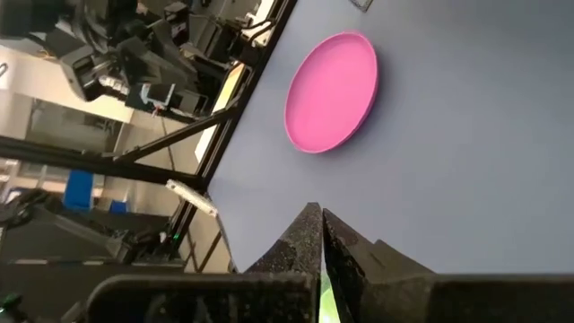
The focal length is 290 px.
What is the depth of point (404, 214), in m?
0.341
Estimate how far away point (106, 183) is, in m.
4.292
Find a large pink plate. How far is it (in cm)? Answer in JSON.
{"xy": [334, 84], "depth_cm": 46.8}
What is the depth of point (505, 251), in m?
0.261
